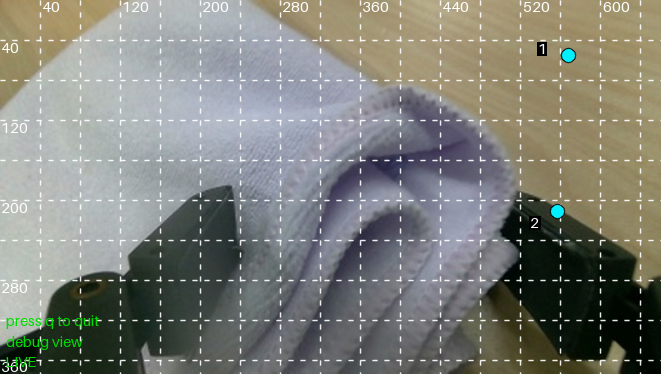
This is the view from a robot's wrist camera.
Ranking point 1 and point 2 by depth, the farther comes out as point 1.
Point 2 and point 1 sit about 7.9 centimeters from each other.
